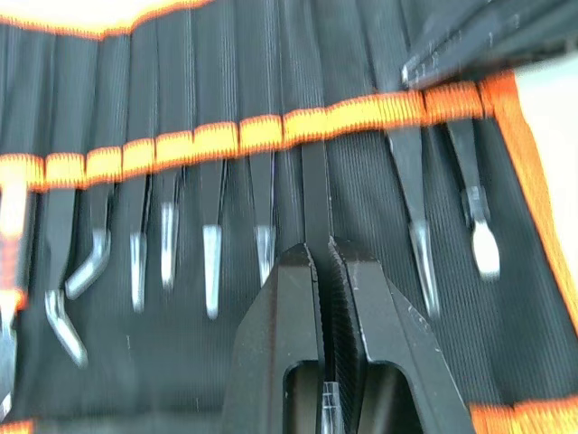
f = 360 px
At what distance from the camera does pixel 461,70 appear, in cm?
About 9.9 cm.

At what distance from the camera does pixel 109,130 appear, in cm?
About 12.9 cm.

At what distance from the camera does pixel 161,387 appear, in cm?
About 10.8 cm.

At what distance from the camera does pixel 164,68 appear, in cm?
About 13.2 cm.

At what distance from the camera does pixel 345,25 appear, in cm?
About 12.0 cm.

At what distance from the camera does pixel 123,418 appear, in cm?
About 10.7 cm.

